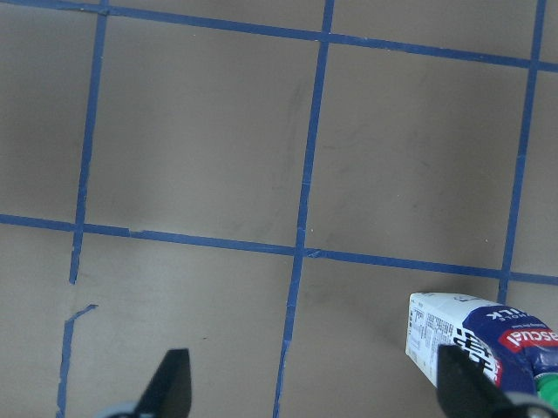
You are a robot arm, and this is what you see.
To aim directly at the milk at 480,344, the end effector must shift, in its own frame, down.
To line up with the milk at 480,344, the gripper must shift right.
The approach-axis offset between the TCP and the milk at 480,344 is 15.7 cm.
